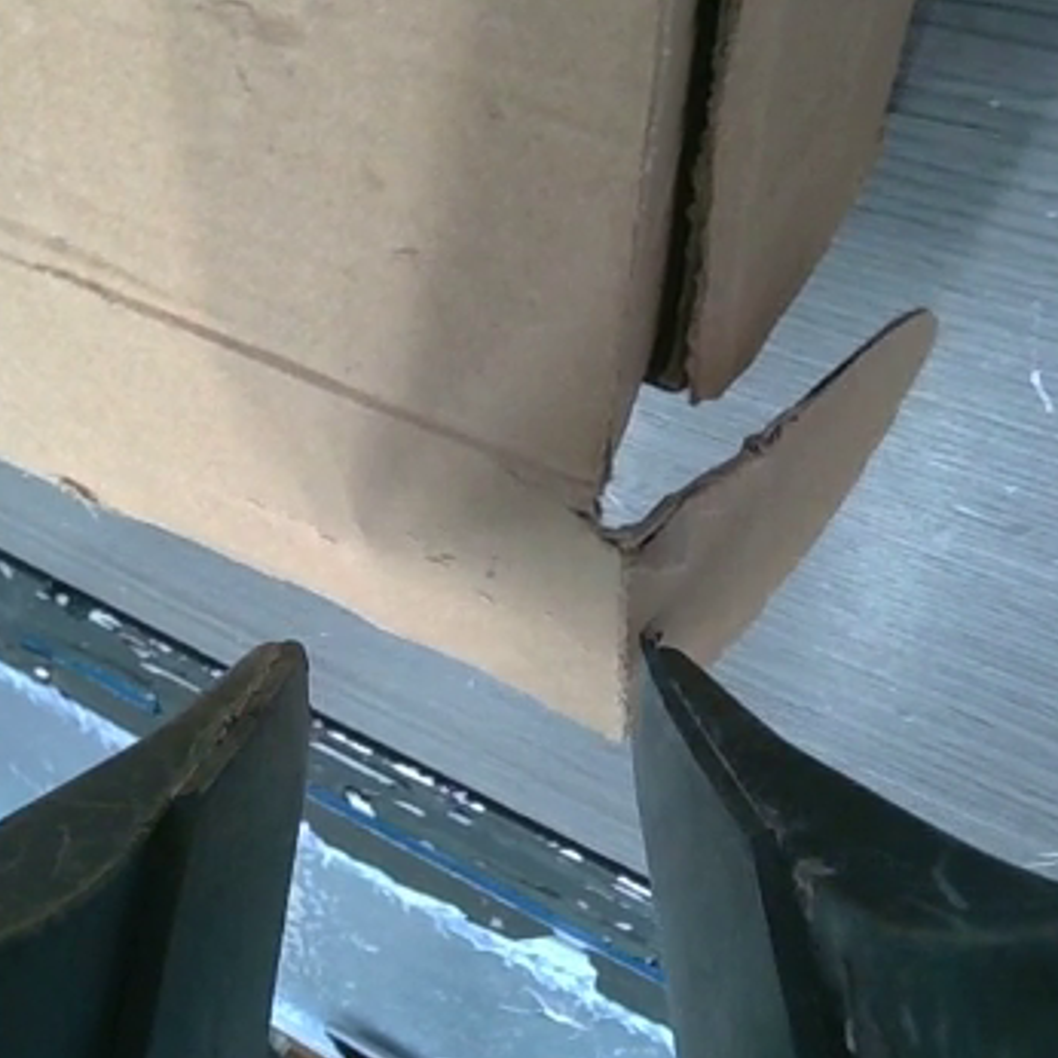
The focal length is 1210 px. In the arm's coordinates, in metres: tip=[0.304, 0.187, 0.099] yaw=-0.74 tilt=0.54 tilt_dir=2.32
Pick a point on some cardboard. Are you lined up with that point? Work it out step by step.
Cardboard: pixel (264, 148)
Where the gripper would land: (473, 636)
Gap right in the image ≈ -0.026 m
Gap up in the image ≈ 0.059 m
Image right, in the arm's axes = (cos(yaw), sin(yaw)) = (cos(-0.74), sin(-0.74)) = (0.738, -0.674)
Image up, in the arm's axes = (-sin(yaw), cos(yaw)) = (0.674, 0.738)
Move = gap right * image right + gap up * image up = -0.026 * (0.738, -0.674) + 0.059 * (0.674, 0.738) = (0.021, 0.061) m
New position = tip + move = (0.304, 0.187) + (0.021, 0.061) = (0.325, 0.248) m
Length of the move = sqrt(0.021^2 + 0.061^2) = 0.065 m
Lined up (within 0.02 m)? 0.065 >= 0.02, so no
